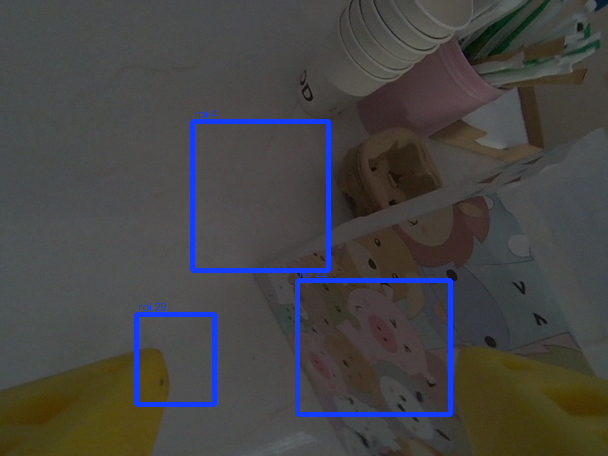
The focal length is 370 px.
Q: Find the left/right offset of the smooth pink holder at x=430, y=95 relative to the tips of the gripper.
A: 5 in right
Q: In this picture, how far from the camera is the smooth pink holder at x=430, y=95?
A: 16 in
